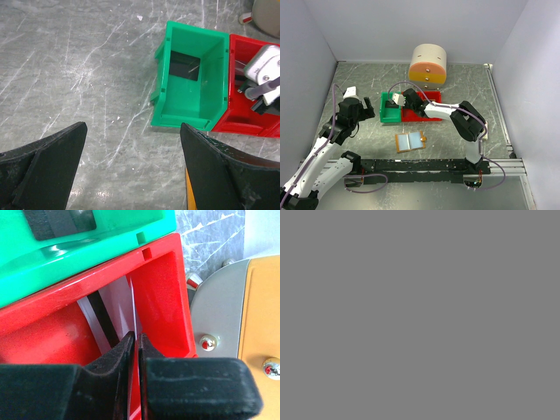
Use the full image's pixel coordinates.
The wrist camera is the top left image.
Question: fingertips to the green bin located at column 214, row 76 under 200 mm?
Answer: No

